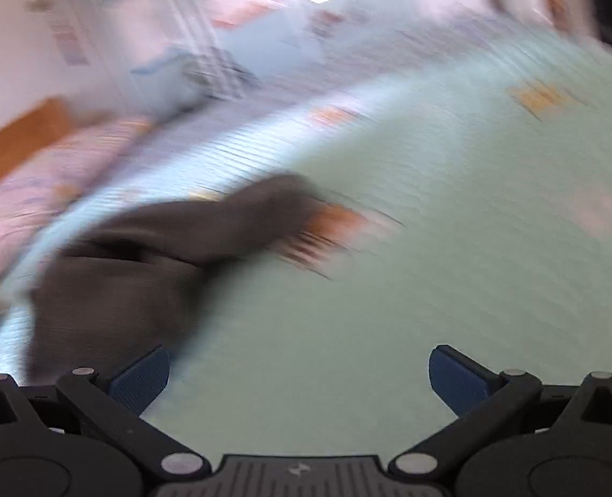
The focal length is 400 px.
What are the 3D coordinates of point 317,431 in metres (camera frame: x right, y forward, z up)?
(0.007, 0.218, -0.107)

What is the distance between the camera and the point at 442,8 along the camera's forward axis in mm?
1904

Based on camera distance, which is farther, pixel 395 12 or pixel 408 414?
pixel 395 12

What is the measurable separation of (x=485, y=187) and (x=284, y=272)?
0.673 ft

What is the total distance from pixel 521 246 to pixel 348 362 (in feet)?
0.494

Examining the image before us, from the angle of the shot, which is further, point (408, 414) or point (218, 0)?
point (218, 0)

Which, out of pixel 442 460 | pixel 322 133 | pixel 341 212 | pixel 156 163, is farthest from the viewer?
pixel 156 163

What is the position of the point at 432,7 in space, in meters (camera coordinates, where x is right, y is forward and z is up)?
(0.730, 1.915, 1.390)

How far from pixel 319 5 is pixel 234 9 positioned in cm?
55.1

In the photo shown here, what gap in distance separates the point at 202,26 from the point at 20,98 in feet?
4.128

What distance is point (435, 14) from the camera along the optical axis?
6.363 feet

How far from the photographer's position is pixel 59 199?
4.227 ft

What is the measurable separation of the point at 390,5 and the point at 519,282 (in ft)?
7.487

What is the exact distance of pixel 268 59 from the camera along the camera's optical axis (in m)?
2.356

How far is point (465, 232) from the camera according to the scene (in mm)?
305

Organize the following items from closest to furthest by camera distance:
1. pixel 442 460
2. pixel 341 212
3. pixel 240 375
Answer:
pixel 442 460 → pixel 240 375 → pixel 341 212

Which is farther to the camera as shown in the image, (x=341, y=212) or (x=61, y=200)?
(x=61, y=200)

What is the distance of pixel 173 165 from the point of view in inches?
39.96

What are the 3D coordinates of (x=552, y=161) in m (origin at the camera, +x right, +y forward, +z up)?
(0.235, 0.322, 0.084)

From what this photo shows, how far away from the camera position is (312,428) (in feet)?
0.725

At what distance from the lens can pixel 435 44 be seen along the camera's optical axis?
100.8 cm

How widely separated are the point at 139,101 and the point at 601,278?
3.102 metres

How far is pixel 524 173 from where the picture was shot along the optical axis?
32.9 cm
